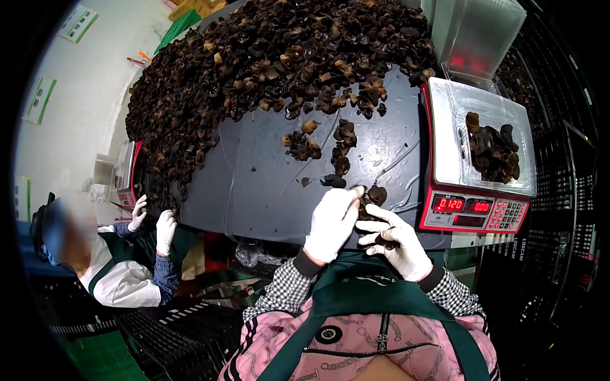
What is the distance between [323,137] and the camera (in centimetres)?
45.1

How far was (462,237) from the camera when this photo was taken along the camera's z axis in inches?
13.23

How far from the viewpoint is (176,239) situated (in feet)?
2.31

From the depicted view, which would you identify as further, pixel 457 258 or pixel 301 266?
pixel 457 258

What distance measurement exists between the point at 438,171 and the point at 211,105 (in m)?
0.62

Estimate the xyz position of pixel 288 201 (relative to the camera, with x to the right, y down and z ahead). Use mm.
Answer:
(-53, 33, 459)

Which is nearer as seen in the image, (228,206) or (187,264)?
(228,206)

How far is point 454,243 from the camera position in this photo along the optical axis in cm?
34.0

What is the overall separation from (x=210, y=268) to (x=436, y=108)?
49.35 inches

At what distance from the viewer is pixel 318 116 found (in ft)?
1.51

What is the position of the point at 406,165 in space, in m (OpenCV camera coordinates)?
(0.211, -0.049, 0.392)

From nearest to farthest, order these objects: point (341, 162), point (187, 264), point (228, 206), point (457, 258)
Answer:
1. point (341, 162)
2. point (228, 206)
3. point (187, 264)
4. point (457, 258)

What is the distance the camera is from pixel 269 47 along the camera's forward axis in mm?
443

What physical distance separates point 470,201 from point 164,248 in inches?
34.51

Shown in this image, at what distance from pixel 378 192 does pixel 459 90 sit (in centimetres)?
28.6

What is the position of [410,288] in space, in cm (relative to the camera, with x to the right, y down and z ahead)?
(15.5, 15.8, 24.4)

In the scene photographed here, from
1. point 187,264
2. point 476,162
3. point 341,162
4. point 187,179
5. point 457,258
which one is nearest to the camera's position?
point 476,162

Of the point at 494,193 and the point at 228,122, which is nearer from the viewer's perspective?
the point at 494,193

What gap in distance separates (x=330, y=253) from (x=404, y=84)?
440 millimetres

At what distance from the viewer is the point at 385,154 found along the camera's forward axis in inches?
16.07

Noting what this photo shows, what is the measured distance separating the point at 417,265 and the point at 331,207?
7.29 inches

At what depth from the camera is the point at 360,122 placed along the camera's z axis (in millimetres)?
430

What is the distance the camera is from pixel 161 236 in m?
0.51
